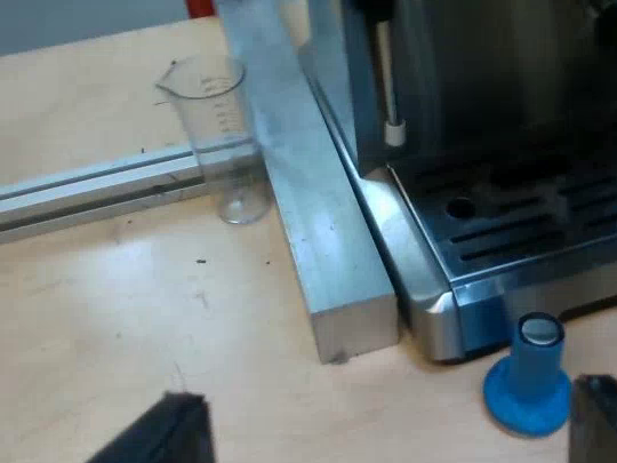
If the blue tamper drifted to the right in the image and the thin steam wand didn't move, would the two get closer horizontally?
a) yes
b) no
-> b) no
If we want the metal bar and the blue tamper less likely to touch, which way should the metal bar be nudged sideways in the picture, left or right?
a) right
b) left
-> b) left
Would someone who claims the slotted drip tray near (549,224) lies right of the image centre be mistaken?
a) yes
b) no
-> b) no
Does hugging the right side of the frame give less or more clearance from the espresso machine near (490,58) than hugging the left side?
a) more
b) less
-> b) less
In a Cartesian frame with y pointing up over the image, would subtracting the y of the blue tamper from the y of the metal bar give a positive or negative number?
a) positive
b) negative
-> a) positive
